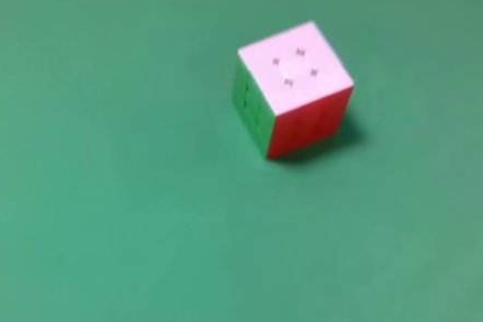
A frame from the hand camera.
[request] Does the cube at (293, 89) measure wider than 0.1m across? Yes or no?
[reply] no
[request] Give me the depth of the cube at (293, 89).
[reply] ~412mm
